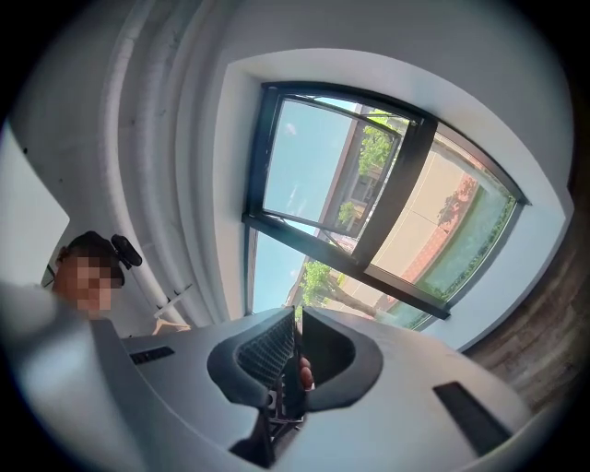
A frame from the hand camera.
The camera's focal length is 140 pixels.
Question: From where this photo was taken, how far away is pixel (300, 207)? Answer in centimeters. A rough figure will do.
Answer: 98 cm

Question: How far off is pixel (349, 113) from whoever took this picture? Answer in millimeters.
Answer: 616 mm

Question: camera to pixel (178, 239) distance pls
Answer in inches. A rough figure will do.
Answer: 30 in

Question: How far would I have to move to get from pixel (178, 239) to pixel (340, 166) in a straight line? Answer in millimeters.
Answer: 1154 mm

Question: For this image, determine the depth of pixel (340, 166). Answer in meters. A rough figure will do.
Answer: 0.78 m

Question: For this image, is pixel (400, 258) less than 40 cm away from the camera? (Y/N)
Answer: N

